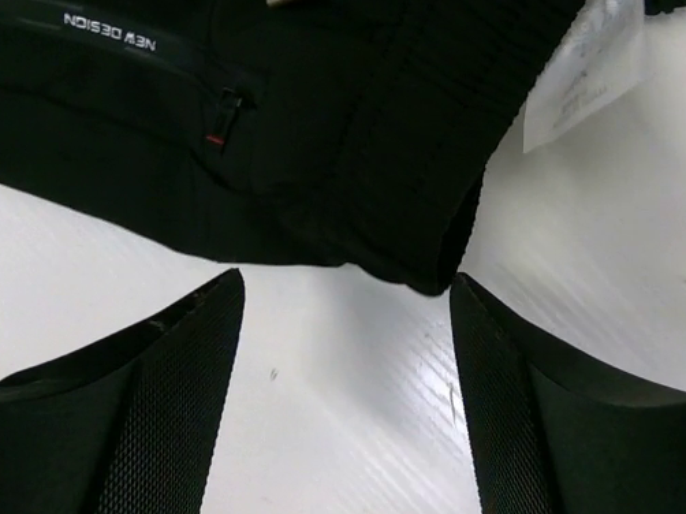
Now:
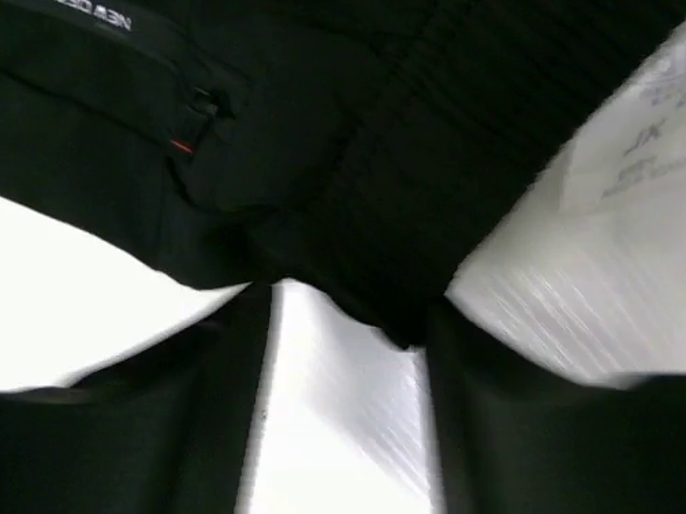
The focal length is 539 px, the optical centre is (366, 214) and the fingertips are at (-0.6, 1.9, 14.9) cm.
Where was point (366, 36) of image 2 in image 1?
[359, 30]
